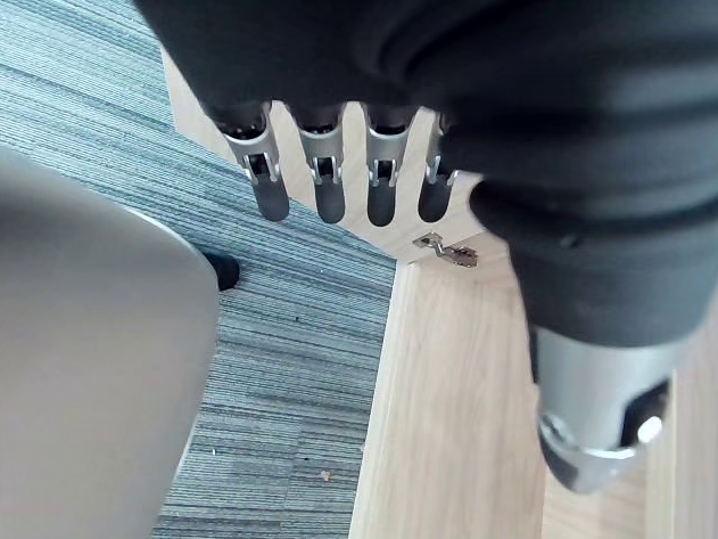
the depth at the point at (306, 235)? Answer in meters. 0.638 meters or so.
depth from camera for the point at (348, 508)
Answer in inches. It's 22.4 inches away.
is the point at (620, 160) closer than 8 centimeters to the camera yes
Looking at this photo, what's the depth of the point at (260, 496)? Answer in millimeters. The point at (260, 496) sits about 524 millimeters away.
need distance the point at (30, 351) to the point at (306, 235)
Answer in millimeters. That's roughly 553 millimeters.
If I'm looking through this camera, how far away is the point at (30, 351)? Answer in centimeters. Roughly 9.2 centimeters from the viewpoint.
